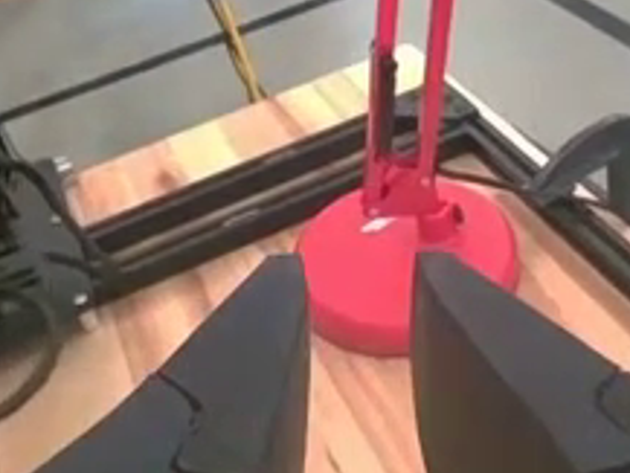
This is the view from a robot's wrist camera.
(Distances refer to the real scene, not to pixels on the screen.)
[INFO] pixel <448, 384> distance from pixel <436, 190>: 0.510 m
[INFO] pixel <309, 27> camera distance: 2.768 m
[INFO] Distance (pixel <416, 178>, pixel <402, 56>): 0.285 m
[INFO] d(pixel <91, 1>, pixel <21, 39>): 0.290 m
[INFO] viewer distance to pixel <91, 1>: 3.273 m
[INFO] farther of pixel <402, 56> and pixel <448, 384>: Pixel <402, 56>
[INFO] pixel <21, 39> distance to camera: 3.157 m
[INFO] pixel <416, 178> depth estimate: 0.587 m
